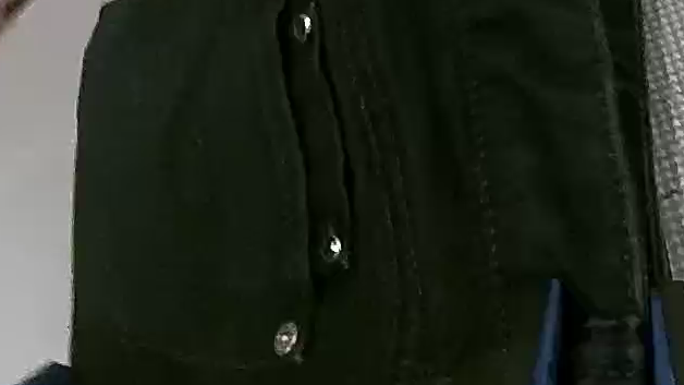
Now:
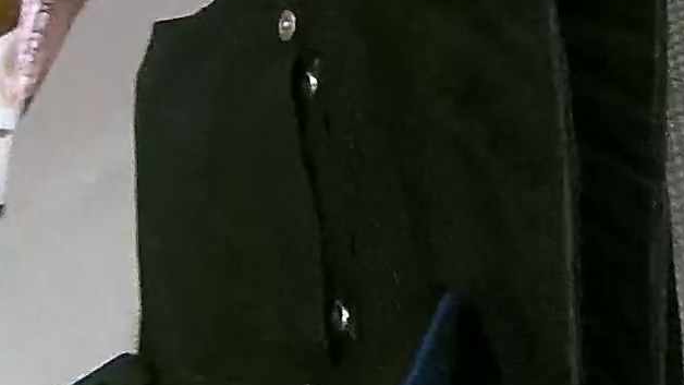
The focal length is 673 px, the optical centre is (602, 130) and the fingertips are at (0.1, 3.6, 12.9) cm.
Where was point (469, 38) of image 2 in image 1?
out of view
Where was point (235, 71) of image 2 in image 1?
[207, 28]
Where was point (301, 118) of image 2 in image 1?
[287, 61]
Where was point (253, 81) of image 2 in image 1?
[227, 37]
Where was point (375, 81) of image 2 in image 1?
[386, 15]
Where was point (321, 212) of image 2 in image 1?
[298, 147]
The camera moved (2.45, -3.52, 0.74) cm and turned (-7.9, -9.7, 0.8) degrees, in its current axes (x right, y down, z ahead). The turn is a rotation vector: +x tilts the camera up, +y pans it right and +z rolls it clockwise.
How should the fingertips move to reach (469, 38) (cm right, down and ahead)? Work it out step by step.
Same point in image 1: out of view, so can't triangulate
Depth by eye ≈ 14.2 cm
Right of the camera = (x - centre x) × depth / focal length = (469 - 602) × 14.2 / 673 = -2.8 cm
Down from the camera = (y - centre y) × depth / focal length = (38 - 130) × 14.2 / 673 = -1.9 cm
Offset = (right, down, depth) - fingertips = (-2.8, -1.9, 14.2) - (0.1, 3.6, 12.9) = (-2.9, -5.5, 1.3) cm
If I closed now, would that point be between the fingertips? no
